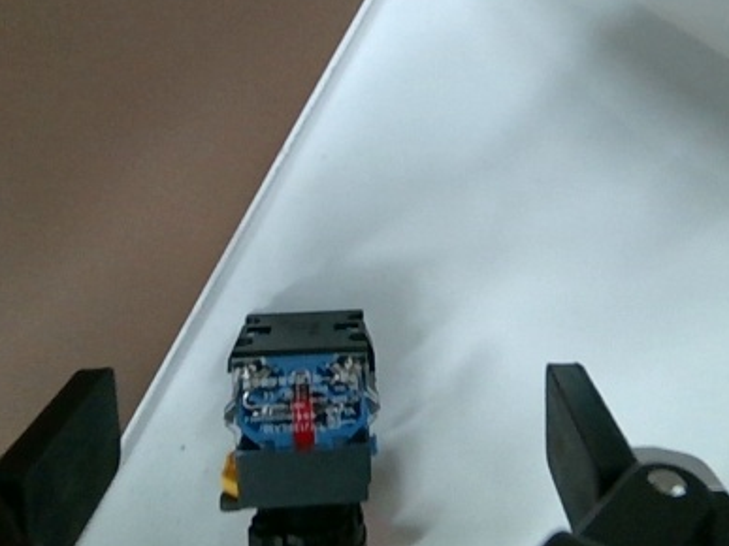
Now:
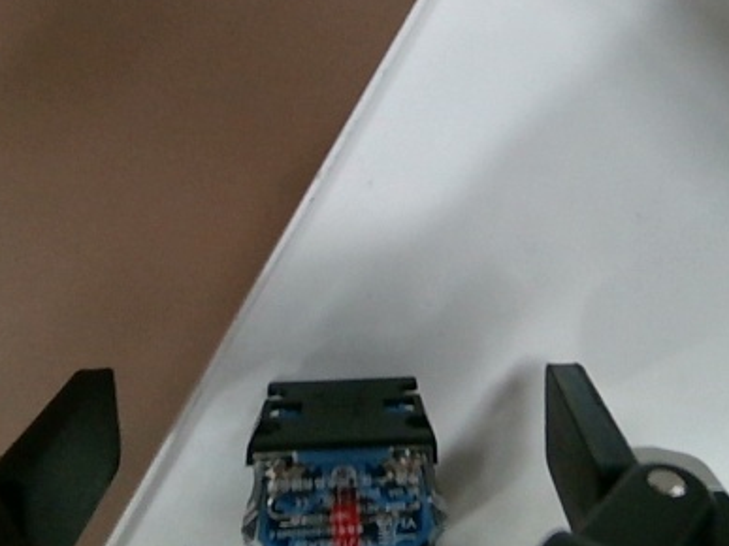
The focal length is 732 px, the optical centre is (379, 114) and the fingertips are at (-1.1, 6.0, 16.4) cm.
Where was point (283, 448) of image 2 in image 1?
[254, 355]
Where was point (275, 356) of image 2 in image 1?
[251, 292]
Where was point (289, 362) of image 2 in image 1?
[261, 296]
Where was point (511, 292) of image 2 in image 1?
[442, 245]
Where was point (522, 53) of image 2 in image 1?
[449, 57]
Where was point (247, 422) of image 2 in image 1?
[229, 344]
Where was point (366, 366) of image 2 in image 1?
[324, 300]
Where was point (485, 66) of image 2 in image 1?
[417, 67]
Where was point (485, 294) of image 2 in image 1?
[421, 245]
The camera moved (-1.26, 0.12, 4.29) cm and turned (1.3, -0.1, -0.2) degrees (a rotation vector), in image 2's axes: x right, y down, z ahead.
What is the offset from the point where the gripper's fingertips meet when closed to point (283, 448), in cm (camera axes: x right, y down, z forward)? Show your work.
Same point in image 1: (254, 355)
Lens distortion: small
Without the rotation = (254, 355) rotated by (-1.3, 0.1, 0.2) degrees = (253, 373)
Disparity in y = 373 − 448 = -75 px
Pixels from centre = 373 − 114 = 259 px
Depth = (focal length × move down − pixels from centre × move ahead) / disparity = (732 × 0.12 − 259 × 4.29) / (-75) = (87.84 − 1111.11) / (-75) = -1023.27 / (-75) = 13.6 cm
Right of the camera = (x − centre x) × depth / focal length = (283 − 379) × 13.6 / 732 = -1.8 cm
Down from the camera = (y − centre y) × depth / focal length = (448 − 114) × 13.6 / 732 = 6.2 cm
Offset = (right, down, depth) − fingertips = (-1.8, 6.2, 13.6) − (-1.1, 6.0, 16.4) = (-0.7, 0.2, -2.8) cm
Between the fingers? maybe
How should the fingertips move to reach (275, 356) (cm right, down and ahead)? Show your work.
Same point in image 1: (251, 292)
Lens distortion: small
Without the rotation = (251, 292) rotated by (-1.3, 0.1, 0.2) degrees = (251, 309)
Disparity in y = 309 − 356 = -47 px
Pixels from centre = 309 − 114 = 195 px
Depth = (focal length × move down − pixels from centre × move ahead) / disparity = (732 × 0.12 − 195 × 4.29) / (-47) = (87.84 − 836.55) / (-47) = -748.71 / (-47) = 15.9 cm
Right of the camera = (x − centre x) × depth / focal length = (275 − 379) × 15.9 / 732 = -2.3 cm
Down from the camera = (y − centre y) × depth / focal length = (356 − 114) × 15.9 / 732 = 5.3 cm
Offset = (right, down, depth) − fingertips = (-2.3, 5.3, 15.9) − (-1.1, 6.0, 16.4) = (-1.2, -0.7, -0.5) cm
Between the fingers? yes
